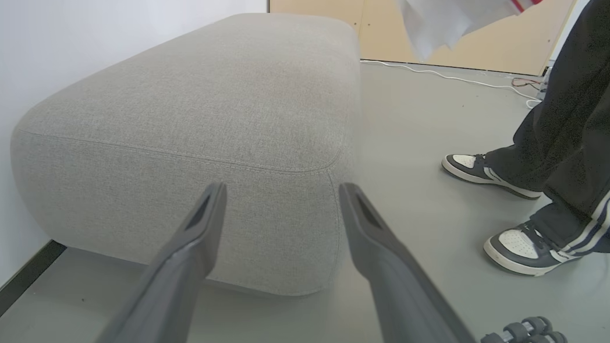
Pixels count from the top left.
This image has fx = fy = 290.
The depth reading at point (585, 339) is 53.5 cm.
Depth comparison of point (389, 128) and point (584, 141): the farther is point (389, 128).
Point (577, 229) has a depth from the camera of 58.9 cm.
